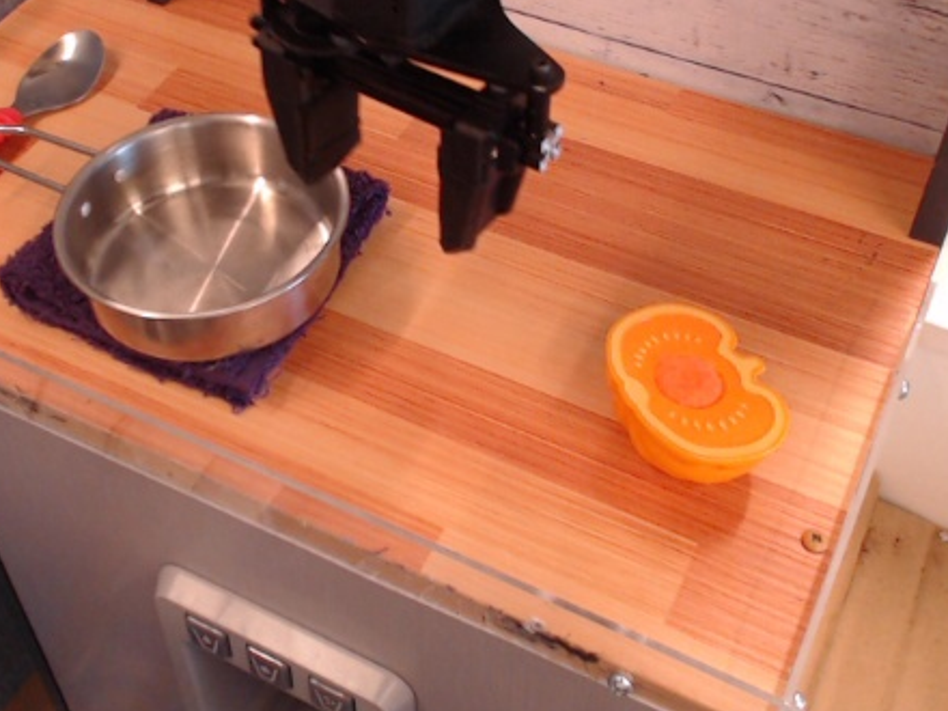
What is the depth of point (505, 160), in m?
0.353
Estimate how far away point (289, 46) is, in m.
0.373
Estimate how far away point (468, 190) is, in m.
0.354
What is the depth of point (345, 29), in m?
0.350
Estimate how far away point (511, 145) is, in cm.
34.7
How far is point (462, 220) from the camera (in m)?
0.364
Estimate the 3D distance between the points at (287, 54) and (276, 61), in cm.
0.5
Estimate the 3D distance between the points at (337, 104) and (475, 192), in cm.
6.7
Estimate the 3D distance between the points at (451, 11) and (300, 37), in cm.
5.0
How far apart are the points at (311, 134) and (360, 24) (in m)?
0.055
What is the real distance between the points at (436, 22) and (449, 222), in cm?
5.8
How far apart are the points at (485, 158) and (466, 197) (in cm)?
1.6
